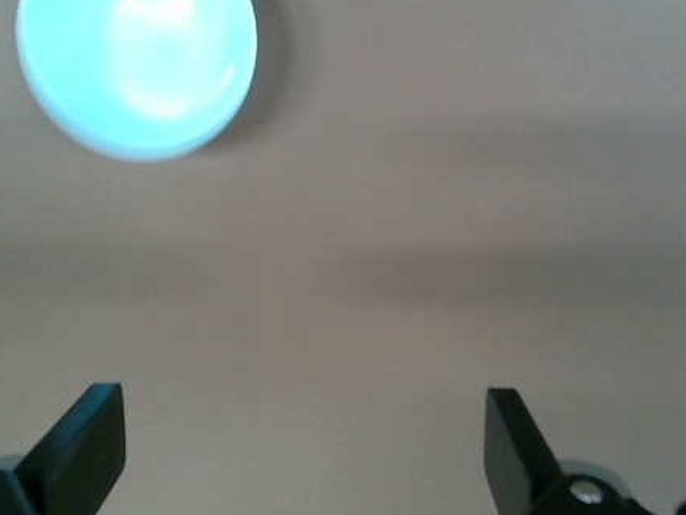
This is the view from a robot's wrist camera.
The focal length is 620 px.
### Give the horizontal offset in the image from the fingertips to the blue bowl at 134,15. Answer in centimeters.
10.9 cm left

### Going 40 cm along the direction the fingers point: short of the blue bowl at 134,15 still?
no

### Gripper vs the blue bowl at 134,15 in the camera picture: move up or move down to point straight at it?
up

